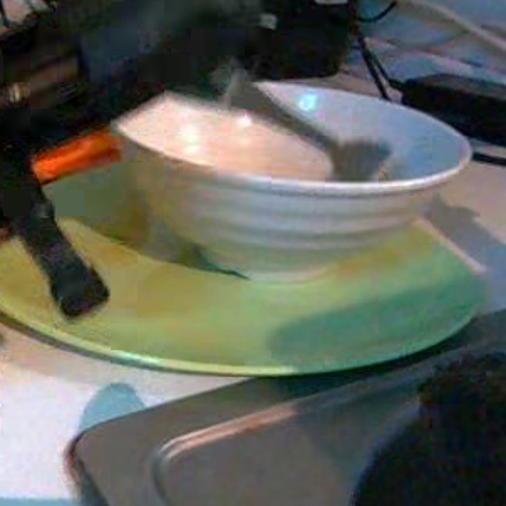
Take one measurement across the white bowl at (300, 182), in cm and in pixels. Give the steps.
Actual size ≈ 12.1 cm
Opposite edges: (134, 182), (443, 182)
Size in pixels = 443 − 134 = 309 px
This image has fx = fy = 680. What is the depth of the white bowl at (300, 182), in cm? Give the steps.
Distance from the camera = focal length × actual size ÷ size in pixels = 680 × 12.1 ÷ 309 = 26.6 cm
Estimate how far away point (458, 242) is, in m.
0.380
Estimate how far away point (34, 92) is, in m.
0.167
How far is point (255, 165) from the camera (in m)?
0.358
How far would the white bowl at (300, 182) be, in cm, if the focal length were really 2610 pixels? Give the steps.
Distance from the camera = focal length × actual size ÷ size in pixels = 2610 × 12.1 ÷ 309 = 102.2 cm
